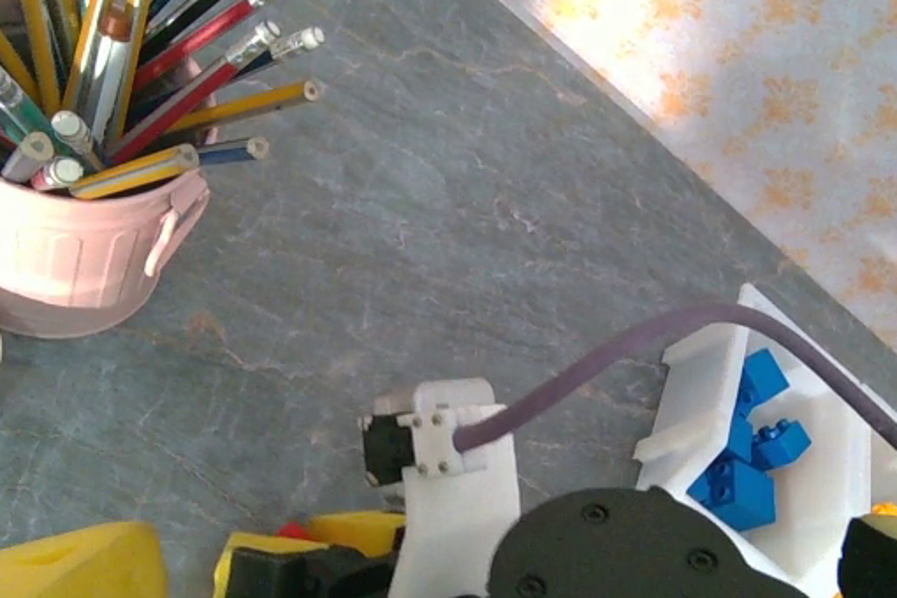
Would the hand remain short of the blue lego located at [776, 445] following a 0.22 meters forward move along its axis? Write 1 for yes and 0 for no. 1
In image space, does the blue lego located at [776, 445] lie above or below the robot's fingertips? above
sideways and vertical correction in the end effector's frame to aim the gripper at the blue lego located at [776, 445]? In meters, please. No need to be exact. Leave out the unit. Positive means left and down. [-0.19, 0.23]
